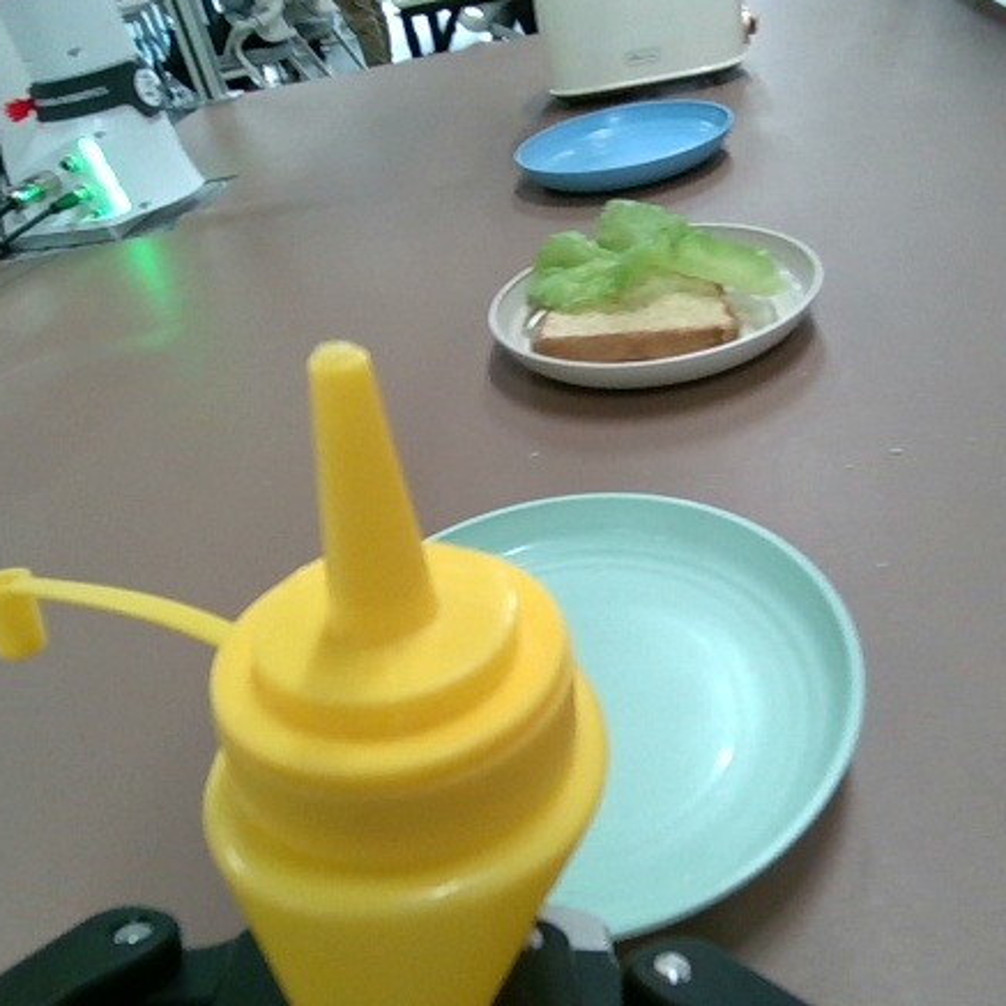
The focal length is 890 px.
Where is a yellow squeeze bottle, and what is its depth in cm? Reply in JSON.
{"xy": [404, 786], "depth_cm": 8.5}
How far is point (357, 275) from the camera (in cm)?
72.7
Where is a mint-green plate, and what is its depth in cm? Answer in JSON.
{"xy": [717, 638], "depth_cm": 32.9}
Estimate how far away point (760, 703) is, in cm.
30.1
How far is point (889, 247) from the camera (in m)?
0.583
